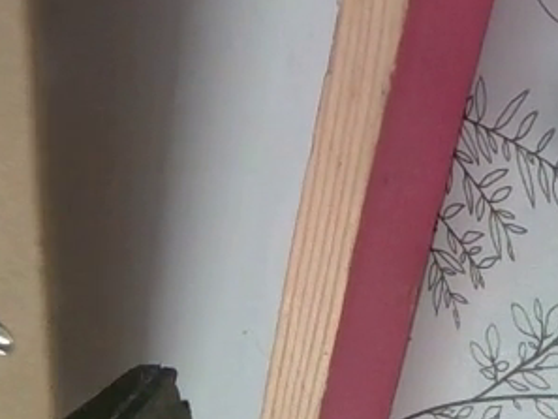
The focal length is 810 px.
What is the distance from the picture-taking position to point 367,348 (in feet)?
0.464

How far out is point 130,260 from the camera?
0.693 ft

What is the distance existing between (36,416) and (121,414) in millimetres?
115

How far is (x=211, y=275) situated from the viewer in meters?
0.195

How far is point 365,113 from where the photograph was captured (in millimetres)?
121

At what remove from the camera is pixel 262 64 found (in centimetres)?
16.6

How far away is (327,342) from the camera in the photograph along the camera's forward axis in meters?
0.137

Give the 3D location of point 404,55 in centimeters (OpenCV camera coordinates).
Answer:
(1.8, -2.2, 11.5)

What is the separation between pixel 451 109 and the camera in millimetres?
124

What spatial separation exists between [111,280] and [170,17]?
7.1 centimetres

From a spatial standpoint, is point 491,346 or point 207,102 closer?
point 491,346

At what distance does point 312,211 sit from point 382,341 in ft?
0.091

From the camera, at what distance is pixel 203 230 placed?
0.630 feet

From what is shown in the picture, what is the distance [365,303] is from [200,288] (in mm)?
71

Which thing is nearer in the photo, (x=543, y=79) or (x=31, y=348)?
(x=543, y=79)

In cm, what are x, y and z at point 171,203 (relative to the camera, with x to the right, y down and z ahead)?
(-2.4, -0.2, 19.7)

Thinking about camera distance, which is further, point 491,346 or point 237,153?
point 237,153

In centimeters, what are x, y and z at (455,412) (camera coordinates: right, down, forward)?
(3.1, 3.5, 14.2)

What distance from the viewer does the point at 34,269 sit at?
16.9 cm

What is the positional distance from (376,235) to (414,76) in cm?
2.7
